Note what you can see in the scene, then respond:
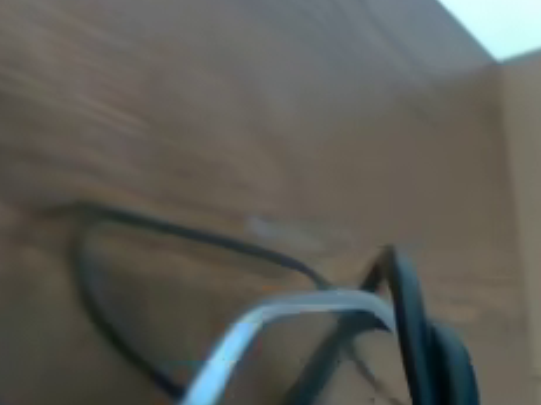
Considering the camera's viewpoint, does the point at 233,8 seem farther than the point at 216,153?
Yes

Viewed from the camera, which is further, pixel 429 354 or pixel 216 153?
pixel 216 153

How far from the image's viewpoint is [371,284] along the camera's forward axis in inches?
22.73

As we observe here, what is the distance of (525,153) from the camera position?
36.25 inches

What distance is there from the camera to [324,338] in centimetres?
50.5

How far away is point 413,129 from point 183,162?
1.066 ft

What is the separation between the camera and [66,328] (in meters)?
0.347

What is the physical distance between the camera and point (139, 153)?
405mm

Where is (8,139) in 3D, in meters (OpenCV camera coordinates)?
(-0.103, -0.025, 0.346)

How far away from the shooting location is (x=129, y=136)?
402mm

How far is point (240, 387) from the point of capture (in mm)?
427

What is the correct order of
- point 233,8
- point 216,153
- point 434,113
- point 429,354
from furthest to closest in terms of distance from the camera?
1. point 434,113
2. point 233,8
3. point 216,153
4. point 429,354

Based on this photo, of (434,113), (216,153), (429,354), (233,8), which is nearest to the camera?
(429,354)

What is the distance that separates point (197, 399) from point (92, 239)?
0.098 metres

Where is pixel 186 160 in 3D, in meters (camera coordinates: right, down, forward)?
(-0.042, -0.022, 0.432)

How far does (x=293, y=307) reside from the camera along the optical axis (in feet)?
1.590

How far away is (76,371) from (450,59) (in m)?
0.601

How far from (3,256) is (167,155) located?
0.113 meters

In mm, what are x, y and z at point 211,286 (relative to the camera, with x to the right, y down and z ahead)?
(-29, 46, 427)

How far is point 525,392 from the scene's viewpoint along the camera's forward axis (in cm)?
83.2

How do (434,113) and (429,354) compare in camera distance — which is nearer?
(429,354)

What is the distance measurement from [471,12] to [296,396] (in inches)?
21.72
